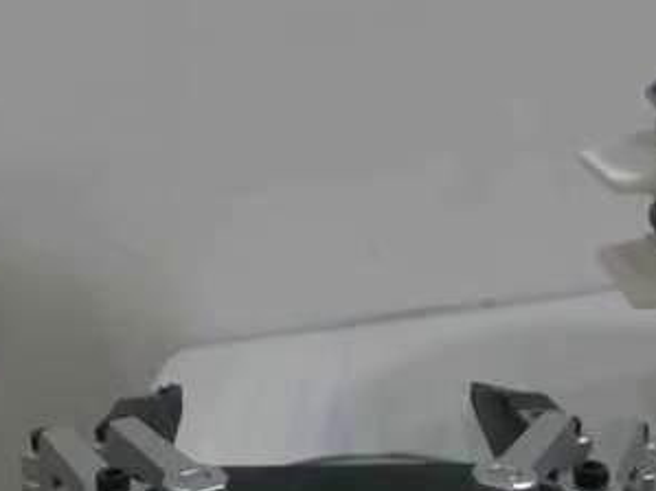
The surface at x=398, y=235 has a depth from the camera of 70.3 cm.
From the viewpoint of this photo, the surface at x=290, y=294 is 72.6 cm away.
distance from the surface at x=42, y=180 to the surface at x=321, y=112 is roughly 28.6 cm
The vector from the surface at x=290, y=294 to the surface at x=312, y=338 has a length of 5.1 cm.
